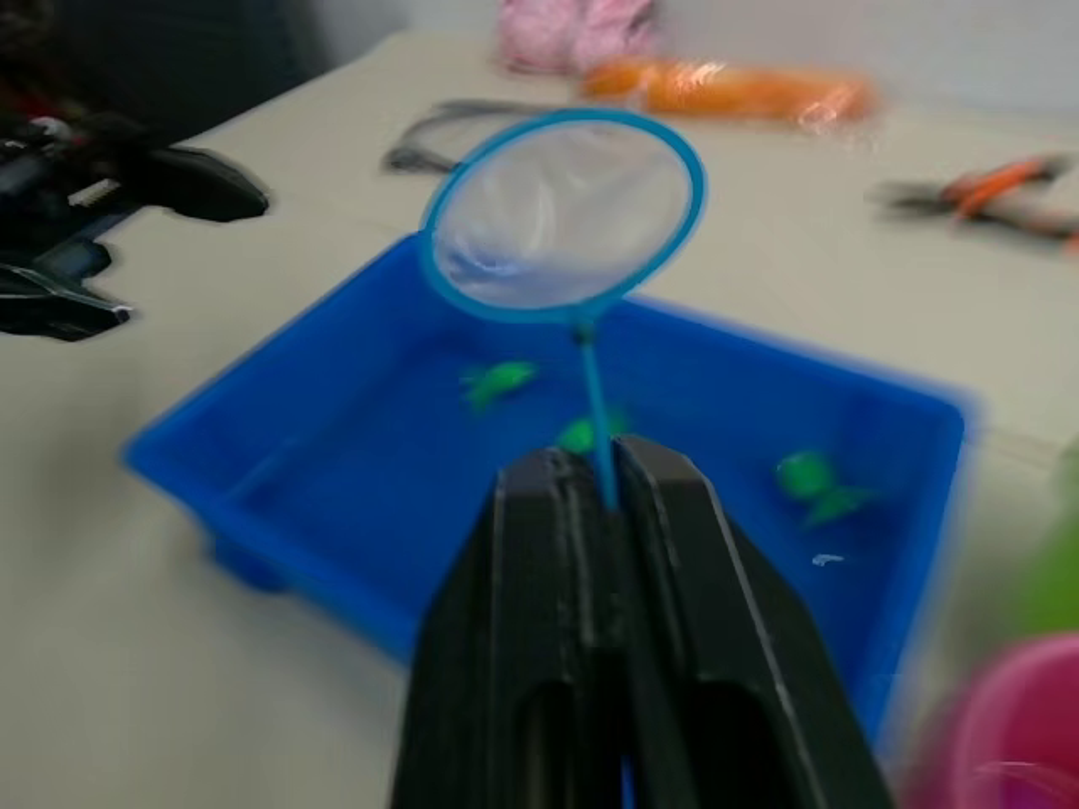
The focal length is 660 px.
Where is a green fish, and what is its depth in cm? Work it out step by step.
Pixel: (503, 378)
Endpoints: (465, 396), (536, 370)
Size in the image = √((536 − 465)² + (396 − 370)²) = 76 px
Physical size ≈ 4.2 cm
Distance = focal length × physical size / size in the image = 660 × 4.2 / 76 = 36.5 cm
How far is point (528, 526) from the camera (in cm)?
6.8
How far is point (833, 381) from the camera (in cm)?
27.5
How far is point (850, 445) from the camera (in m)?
0.283
